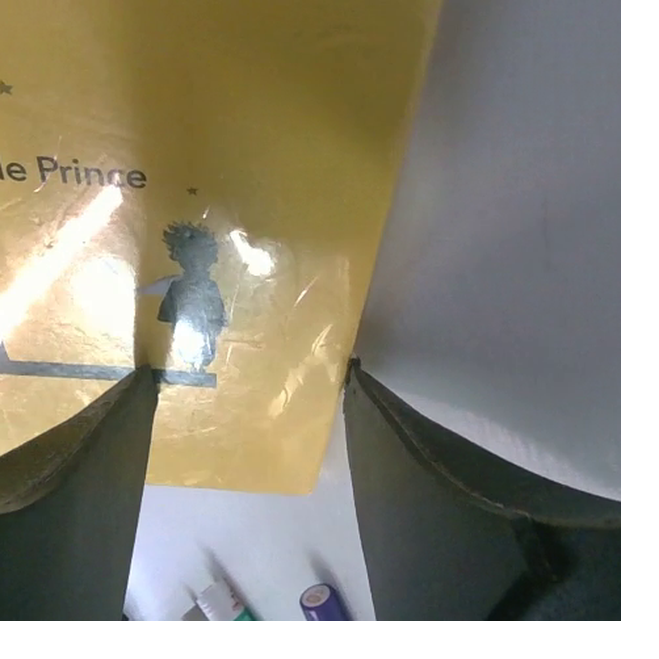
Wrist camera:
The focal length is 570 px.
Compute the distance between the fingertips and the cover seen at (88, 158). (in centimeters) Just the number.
7.0
